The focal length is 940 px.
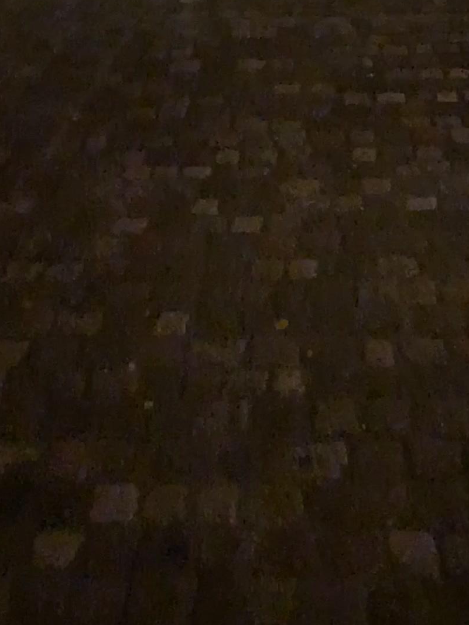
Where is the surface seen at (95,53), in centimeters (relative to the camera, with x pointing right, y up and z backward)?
(-50, 94, -342)

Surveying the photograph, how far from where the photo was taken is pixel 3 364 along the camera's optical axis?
201cm

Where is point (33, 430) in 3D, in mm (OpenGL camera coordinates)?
(-384, -227, -1824)

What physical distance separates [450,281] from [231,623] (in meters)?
0.99

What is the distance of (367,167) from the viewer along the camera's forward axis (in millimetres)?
2558

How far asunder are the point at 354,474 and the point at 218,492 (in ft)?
0.79

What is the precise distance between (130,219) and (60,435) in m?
0.80

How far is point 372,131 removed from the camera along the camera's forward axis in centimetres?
273

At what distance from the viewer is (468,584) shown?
1.43 m

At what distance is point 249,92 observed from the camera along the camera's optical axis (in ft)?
9.98

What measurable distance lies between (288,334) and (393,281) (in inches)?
11.7

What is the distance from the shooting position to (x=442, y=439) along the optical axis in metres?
1.68

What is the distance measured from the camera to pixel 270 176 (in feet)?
8.44

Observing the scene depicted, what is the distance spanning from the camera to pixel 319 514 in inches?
62.1

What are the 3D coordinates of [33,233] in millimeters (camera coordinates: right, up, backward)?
(-512, 203, -2433)

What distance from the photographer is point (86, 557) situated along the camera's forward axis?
1.55m
